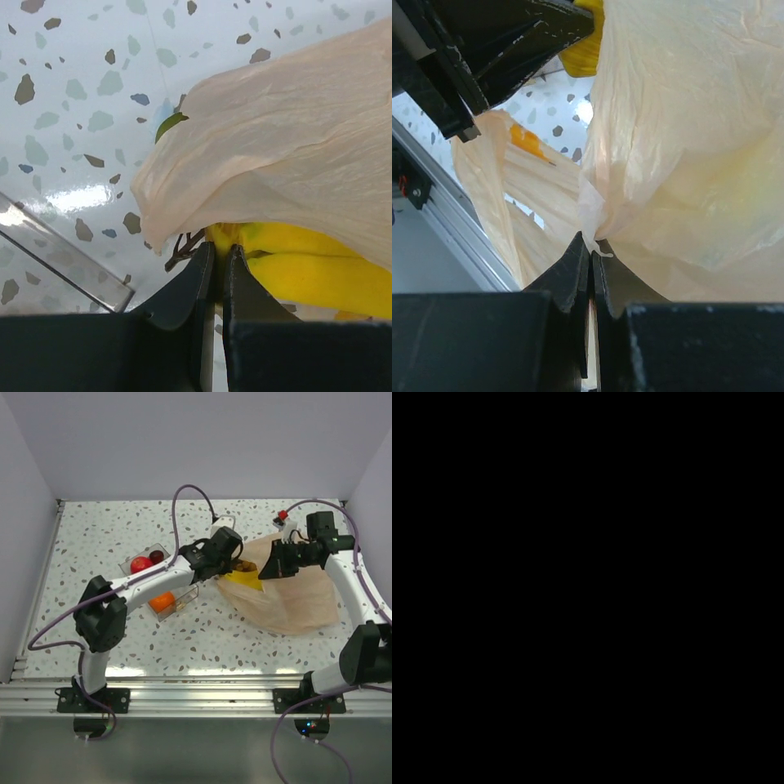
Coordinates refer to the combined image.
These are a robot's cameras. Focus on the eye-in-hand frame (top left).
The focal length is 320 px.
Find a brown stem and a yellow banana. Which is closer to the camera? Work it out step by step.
Brown stem: at (181, 249), depth: about 27.3 cm
Yellow banana: at (340, 278), depth: about 19.7 cm
Compare the depths: 19.7 < 27.3
Answer: yellow banana
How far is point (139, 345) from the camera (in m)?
0.036
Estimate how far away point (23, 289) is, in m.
0.256
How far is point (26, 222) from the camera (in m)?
0.257
